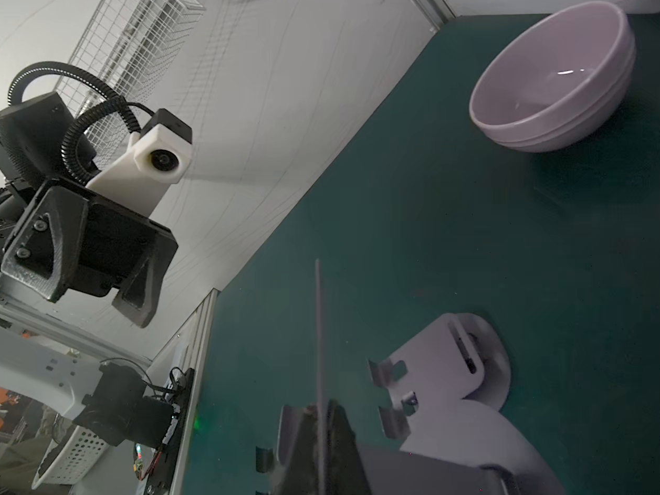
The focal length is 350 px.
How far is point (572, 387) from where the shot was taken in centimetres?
22.0

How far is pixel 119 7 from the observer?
1.737 feet

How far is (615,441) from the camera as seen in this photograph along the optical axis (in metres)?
0.194

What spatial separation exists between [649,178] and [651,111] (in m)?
0.061

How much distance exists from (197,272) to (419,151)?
576 mm

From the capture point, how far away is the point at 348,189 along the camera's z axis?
0.580 m

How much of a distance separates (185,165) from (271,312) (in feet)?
1.129

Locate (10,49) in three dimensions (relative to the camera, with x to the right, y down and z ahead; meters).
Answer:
(-0.522, -0.302, 0.540)

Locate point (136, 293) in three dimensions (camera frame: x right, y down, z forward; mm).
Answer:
(-143, 31, 258)

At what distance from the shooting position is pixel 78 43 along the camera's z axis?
54.6cm

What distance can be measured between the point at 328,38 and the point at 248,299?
465 millimetres

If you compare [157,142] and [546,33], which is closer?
[157,142]

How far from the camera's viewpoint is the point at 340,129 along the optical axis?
0.694 meters

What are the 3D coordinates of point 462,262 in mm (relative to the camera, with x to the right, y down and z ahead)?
(120, 11, 328)

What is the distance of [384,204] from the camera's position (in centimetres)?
47.4

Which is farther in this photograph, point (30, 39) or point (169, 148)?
point (30, 39)

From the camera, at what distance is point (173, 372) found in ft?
2.369

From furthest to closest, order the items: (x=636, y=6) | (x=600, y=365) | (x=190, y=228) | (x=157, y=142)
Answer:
(x=190, y=228)
(x=636, y=6)
(x=157, y=142)
(x=600, y=365)

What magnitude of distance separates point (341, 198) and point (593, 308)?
39.9 centimetres

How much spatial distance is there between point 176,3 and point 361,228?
17.60 inches

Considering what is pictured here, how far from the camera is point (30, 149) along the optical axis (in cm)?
26.9

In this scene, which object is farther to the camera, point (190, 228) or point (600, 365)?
point (190, 228)

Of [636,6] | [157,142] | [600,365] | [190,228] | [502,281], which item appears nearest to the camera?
[600,365]
